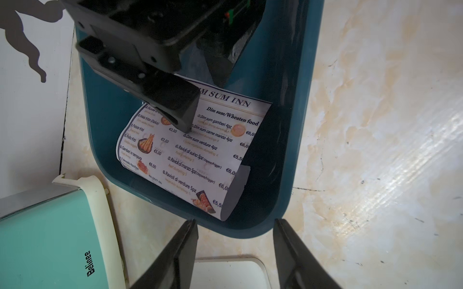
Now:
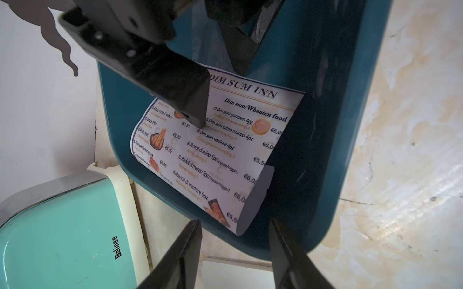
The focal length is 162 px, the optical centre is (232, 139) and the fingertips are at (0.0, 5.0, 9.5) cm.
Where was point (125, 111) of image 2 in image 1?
[109, 119]
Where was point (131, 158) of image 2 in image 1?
[115, 163]
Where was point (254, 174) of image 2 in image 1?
[234, 167]
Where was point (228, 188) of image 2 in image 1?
[214, 181]
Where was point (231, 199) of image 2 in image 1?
[216, 188]
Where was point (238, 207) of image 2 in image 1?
[222, 195]
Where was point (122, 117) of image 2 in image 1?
[106, 124]
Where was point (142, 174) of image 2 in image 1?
[126, 178]
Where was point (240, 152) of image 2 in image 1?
[222, 151]
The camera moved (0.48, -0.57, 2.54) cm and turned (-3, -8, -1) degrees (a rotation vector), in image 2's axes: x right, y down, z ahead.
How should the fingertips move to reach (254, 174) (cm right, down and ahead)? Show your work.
Match in image 1: (234, 167)
Lens distortion: small
Corrected for the turn = (234, 167) rotated by (3, 8, 1) degrees = (256, 159)
Shift in y = 159 - 174 = -15 px
Pixels from centre = 159 - 139 = 20 px
Depth = (focal length * move down - pixels from centre * move ahead) / shift = (162 * (-0.57) - 20 * 2.54) / (-15) = (-92.34 - 50.8) / (-15) = -143.14 / (-15) = 9.5 cm
Right of the camera ~ 1.3 cm
Down from the camera ~ 1.9 cm
Offset = (right, down, depth) - fingertips = (1.3, 1.9, 9.5) - (0.0, 5.0, 9.5) = (1.3, -3.1, 0.0) cm
Between the fingers? no
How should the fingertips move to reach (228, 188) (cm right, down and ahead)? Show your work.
Match in image 1: (214, 181)
Lens distortion: small, but non-square pixels can throw off triangulation
Depth ~ 10.8 cm
Right of the camera ~ -0.3 cm
Down from the camera ~ 3.1 cm
Offset = (right, down, depth) - fingertips = (-0.3, 3.1, 10.8) - (0.0, 5.0, 9.5) = (-0.3, -1.9, 1.3) cm
Between the fingers? no
